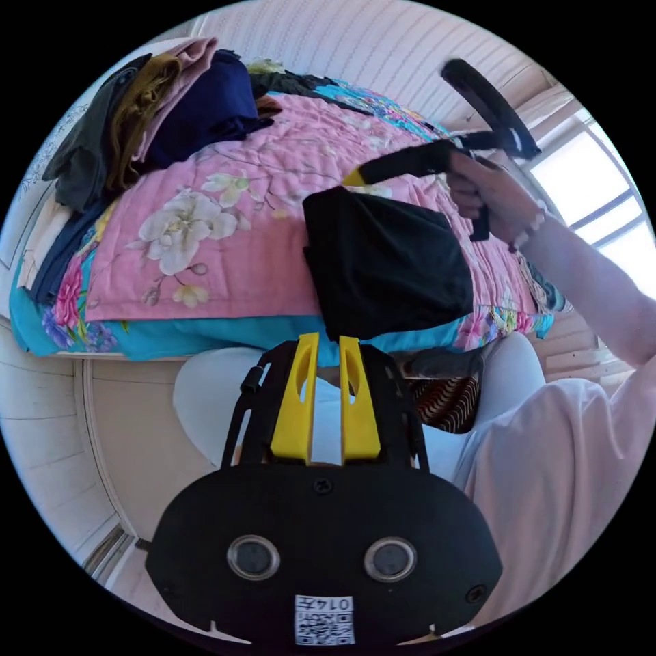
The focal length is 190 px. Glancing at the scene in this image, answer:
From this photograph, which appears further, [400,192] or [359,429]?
[400,192]

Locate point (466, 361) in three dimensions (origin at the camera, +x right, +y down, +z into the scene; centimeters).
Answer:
(48.0, 9.3, 57.3)

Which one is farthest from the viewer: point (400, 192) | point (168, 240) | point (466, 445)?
point (400, 192)

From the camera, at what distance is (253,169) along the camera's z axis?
0.732ft

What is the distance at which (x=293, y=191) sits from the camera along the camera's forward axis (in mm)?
239

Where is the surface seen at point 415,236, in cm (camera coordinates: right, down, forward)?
(12.6, -14.4, 24.4)

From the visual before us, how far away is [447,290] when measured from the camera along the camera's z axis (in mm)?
259

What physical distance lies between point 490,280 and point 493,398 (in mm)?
291

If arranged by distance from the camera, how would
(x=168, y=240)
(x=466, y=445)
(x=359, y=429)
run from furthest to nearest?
(x=466, y=445) → (x=168, y=240) → (x=359, y=429)

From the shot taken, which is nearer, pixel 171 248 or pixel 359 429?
pixel 359 429

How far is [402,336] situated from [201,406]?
0.324 m

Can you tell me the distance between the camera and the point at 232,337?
0.227 meters

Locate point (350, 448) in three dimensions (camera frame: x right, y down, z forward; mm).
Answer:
(7, 40, 61)

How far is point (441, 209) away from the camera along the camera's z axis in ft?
1.259

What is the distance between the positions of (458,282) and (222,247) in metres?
0.352

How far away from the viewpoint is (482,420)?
0.311 metres

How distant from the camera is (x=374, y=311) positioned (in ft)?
0.741

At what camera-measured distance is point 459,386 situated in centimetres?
39.8

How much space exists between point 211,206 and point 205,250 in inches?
2.68

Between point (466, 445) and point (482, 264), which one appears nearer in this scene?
point (466, 445)

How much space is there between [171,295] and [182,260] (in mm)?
44

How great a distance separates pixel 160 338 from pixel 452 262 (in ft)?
1.507

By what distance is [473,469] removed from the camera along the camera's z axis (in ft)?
0.582
